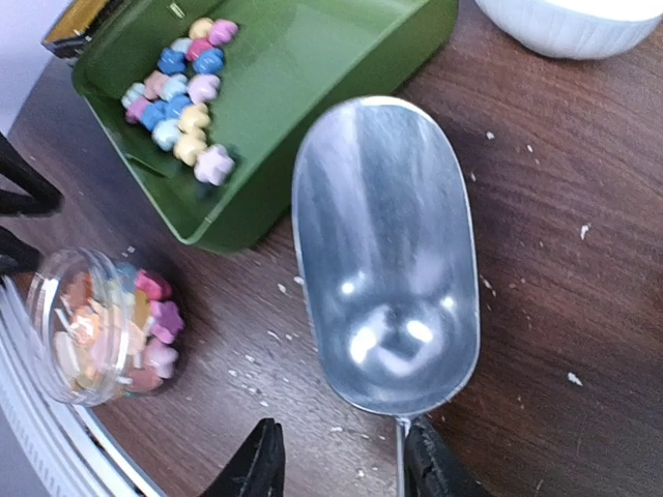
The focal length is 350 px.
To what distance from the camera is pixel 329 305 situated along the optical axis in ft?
0.387

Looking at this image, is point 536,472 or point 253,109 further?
point 253,109

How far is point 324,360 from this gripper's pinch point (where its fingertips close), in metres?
0.031

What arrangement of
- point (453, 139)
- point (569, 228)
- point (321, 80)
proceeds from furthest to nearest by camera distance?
point (321, 80)
point (453, 139)
point (569, 228)

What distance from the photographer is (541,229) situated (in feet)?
0.473

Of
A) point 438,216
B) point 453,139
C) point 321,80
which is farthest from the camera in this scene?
point 321,80

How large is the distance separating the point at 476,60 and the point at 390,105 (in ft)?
0.358

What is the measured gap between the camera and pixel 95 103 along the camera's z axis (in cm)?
20.9

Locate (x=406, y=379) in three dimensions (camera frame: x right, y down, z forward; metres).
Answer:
(0.025, 0.047, 0.117)

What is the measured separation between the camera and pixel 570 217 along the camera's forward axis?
141 millimetres

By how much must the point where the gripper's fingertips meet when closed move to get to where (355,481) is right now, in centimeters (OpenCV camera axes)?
(0.7, 5.7, 4.9)

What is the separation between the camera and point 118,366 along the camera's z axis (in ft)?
0.449

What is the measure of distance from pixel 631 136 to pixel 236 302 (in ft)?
0.770

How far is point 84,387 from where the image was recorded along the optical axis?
128 millimetres

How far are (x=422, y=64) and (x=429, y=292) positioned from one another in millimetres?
139

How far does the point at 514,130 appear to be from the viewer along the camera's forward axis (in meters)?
0.158

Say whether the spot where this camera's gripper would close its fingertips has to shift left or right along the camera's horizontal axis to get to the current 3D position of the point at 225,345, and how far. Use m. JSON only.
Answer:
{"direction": "left", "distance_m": 0.061}

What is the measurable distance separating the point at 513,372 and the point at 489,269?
1.87 inches

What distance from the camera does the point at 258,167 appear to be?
0.138m

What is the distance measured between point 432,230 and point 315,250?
3.8 cm

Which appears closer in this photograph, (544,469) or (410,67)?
(544,469)

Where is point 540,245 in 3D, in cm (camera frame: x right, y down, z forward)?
(9.3, 0.0, 14.3)

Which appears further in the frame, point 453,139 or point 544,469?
point 453,139

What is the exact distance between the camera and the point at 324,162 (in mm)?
113

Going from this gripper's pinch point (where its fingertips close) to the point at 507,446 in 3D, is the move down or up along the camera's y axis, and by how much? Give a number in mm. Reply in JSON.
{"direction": "down", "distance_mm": 35}

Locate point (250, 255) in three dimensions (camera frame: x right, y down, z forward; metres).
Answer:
(-0.046, 0.005, 0.183)

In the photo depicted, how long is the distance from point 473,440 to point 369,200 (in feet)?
0.376
